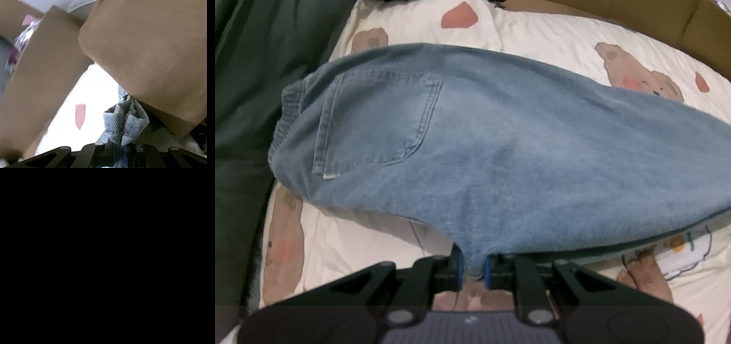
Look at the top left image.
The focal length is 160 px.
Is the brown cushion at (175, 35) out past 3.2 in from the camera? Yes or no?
yes

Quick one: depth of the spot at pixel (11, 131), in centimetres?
The spot at pixel (11, 131) sits about 62.1 cm away.

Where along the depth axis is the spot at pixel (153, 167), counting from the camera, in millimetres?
Somewhere near 65 mm.

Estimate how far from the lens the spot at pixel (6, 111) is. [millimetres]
538 mm.

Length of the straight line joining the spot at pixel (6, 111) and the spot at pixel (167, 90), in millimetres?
Around 590 mm, point to point.

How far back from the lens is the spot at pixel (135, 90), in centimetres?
It's about 21.4 cm away.

